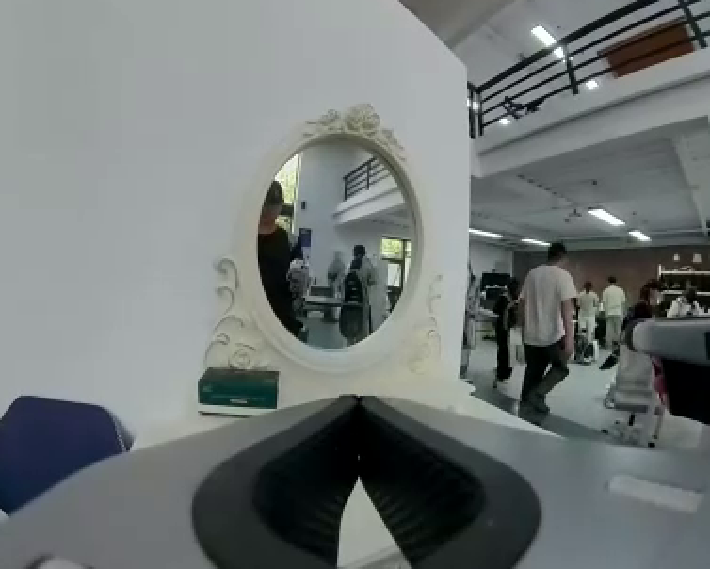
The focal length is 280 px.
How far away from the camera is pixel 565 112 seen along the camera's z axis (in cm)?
185.8

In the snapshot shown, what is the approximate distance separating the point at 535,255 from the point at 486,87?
3195 millimetres

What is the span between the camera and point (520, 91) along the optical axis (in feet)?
8.59

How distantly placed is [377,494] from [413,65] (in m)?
1.05

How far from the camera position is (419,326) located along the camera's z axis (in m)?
0.81

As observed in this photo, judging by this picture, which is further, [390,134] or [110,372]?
[390,134]

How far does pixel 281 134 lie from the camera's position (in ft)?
1.98

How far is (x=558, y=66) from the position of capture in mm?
2055

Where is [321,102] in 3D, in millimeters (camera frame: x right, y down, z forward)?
(-87, -461, 635)

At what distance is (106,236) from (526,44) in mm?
6209

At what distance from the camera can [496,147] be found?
265.3cm

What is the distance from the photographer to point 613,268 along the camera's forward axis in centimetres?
416.6

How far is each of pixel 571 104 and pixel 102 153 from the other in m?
3.03

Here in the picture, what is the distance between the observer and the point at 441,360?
0.85 metres

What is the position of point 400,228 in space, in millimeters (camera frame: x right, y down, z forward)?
(127, -156, 780)

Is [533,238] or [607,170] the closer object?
[607,170]

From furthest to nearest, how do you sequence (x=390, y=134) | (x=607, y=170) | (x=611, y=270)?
(x=611, y=270)
(x=607, y=170)
(x=390, y=134)

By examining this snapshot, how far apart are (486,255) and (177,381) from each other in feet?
15.51

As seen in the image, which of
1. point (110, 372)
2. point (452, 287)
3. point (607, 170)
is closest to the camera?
point (110, 372)

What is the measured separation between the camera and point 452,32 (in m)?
3.05

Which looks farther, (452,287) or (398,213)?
(452,287)

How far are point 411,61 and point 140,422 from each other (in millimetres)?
1264

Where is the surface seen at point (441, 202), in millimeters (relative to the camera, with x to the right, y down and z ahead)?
(267, -251, 829)
